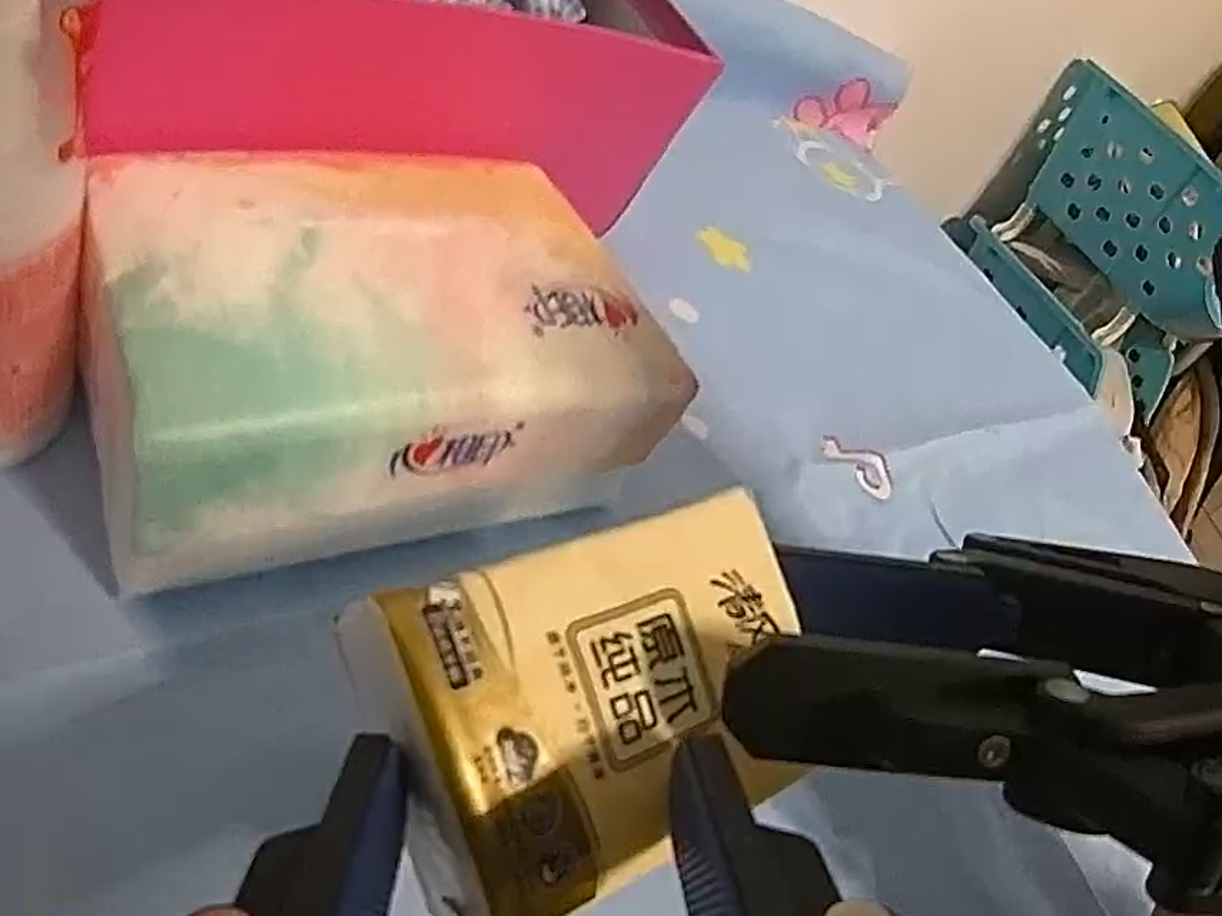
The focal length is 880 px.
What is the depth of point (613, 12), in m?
0.25
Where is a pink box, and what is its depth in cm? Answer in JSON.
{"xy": [322, 59], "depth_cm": 17.0}
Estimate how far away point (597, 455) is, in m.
0.20
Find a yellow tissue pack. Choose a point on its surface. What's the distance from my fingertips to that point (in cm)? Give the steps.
Where the fingertips would meet: pixel (535, 772), depth ≈ 13.1 cm
Yellow tissue pack: pixel (537, 684), depth ≈ 12.2 cm
Forward = object depth − fingertip depth = 12.2 − 13.1 = -0.9 cm
Right of the fingertips ≈ 0.0 cm
Down from the fingertips ≈ -1.5 cm
Straight-line distance = √(forward² + right² + down²) = √((-0.9)² + 0.0² + (-1.5)²) = 1.7 cm
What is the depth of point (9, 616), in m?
0.15
